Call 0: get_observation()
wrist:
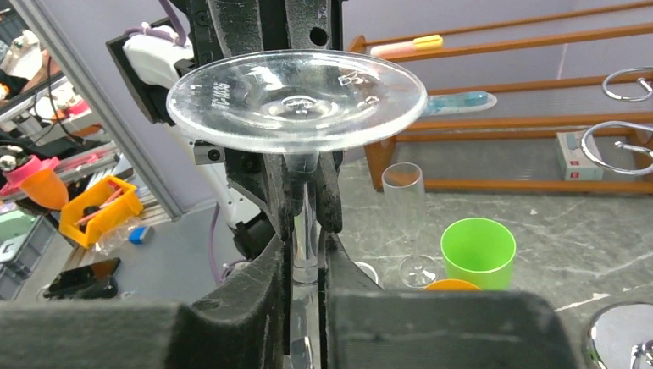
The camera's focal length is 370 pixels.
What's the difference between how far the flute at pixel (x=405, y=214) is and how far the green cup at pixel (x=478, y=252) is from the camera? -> Looks like 7.8 cm.
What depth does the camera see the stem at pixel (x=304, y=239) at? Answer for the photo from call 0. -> 11.9 cm from the camera.
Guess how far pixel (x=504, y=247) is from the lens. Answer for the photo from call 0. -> 43.6 cm or so.
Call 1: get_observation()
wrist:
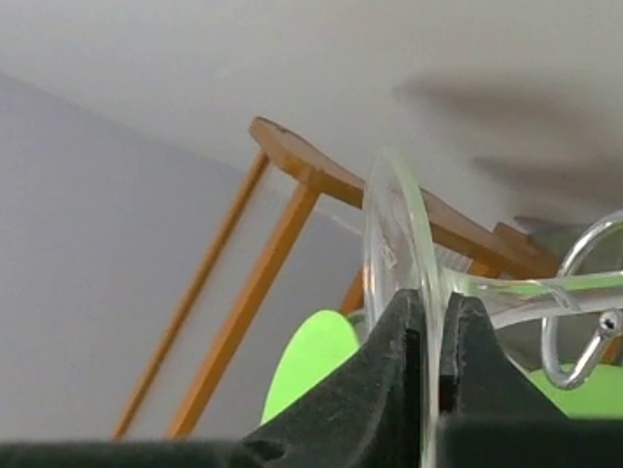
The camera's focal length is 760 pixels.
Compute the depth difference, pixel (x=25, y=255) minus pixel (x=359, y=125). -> by 12.5 cm
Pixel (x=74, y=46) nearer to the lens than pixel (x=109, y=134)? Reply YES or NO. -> YES
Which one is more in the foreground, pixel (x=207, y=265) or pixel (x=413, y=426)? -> Pixel (x=413, y=426) is closest.
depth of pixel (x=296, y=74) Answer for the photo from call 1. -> That's 56.6 cm.
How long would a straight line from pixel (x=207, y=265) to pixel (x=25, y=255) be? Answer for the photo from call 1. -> Close to 28.0 cm.
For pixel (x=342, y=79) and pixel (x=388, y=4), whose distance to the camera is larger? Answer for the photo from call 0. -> Pixel (x=388, y=4) is further.
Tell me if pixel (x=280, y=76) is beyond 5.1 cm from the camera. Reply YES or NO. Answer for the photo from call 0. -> YES
